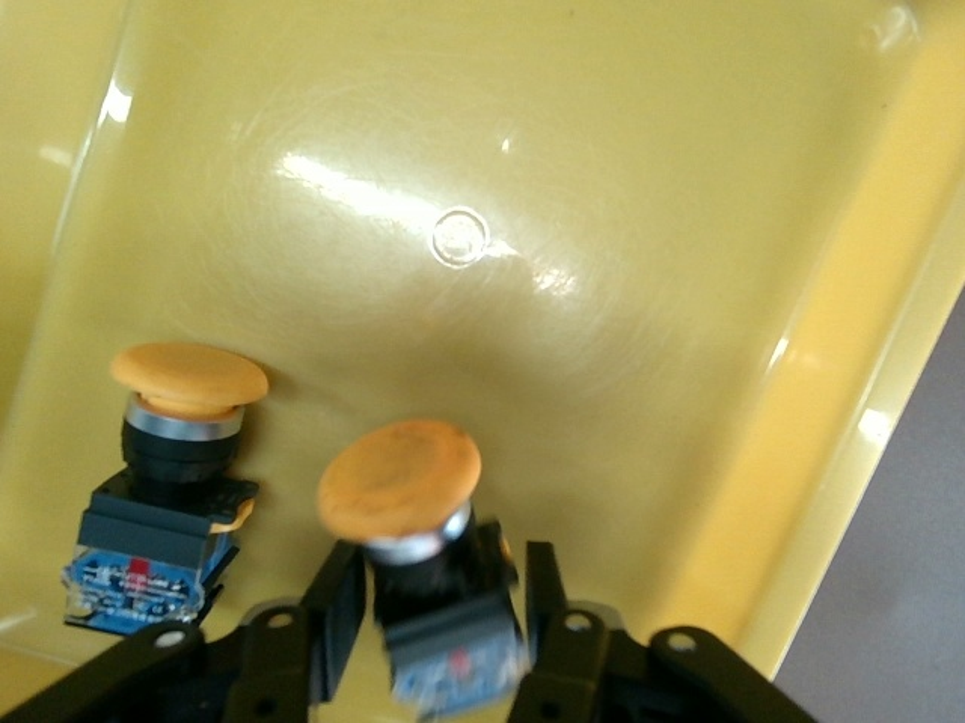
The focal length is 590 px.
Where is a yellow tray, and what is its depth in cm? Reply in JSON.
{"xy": [603, 181], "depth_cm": 17.5}
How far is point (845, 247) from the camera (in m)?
0.178
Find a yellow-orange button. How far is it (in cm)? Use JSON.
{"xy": [403, 479], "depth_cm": 13.8}
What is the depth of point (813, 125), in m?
0.176
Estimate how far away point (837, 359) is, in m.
0.175
